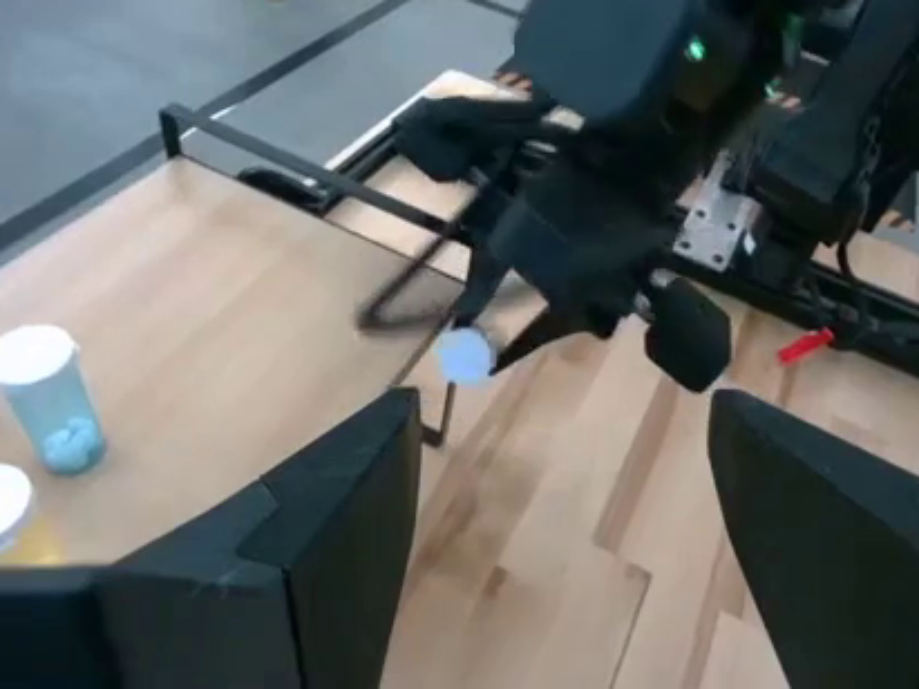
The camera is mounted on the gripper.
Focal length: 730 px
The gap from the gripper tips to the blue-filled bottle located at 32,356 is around 21.7 cm.
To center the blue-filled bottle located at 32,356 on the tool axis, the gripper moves 17.0 cm left and 4.8 cm down.
